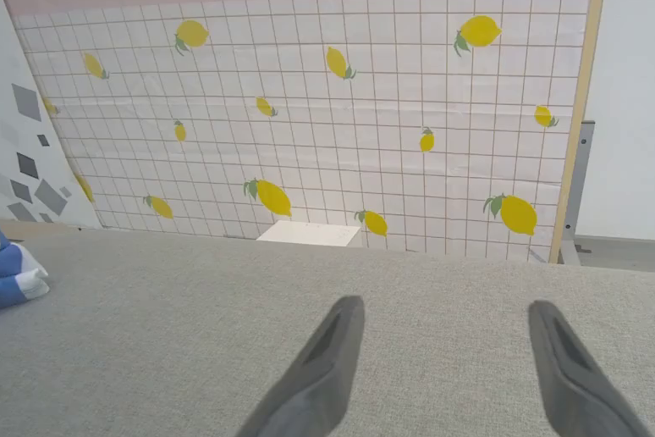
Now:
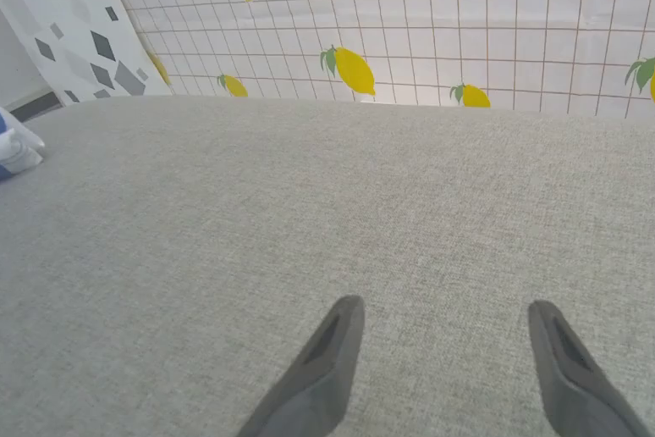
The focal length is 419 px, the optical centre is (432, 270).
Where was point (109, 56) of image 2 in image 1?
[32, 174]
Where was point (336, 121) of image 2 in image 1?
[273, 261]
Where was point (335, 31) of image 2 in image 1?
[258, 168]
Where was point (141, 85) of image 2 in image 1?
[63, 200]
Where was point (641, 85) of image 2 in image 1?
[494, 213]
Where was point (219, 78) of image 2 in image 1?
[145, 198]
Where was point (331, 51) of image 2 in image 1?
[253, 182]
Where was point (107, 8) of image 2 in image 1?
[39, 136]
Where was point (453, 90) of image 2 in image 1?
[356, 214]
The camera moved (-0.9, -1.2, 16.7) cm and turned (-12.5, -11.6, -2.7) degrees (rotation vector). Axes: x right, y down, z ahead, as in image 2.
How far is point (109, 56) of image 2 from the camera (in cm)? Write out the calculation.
Same point in image 1: (32, 174)
Lens distortion: too large to triangulate
Depth by eye: about 105.0 cm
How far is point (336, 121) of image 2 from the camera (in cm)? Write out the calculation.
Same point in image 1: (273, 261)
Lens distortion: small
Corrected for the turn = (273, 261) rotated by (12.5, 11.6, 2.7) degrees = (364, 165)
Parallax in y = 165 - 121 = 44 px
Pixels from centre = 165 - 270 = -105 px
Depth = (focal length * move down - pixels from centre * move ahead) / parallax = (419 * (-1.2) - (-105) * 16.7) / 44 = (-502.8 - (-1753.5)) / 44 = 1250.7 / 44 = 28.4 cm
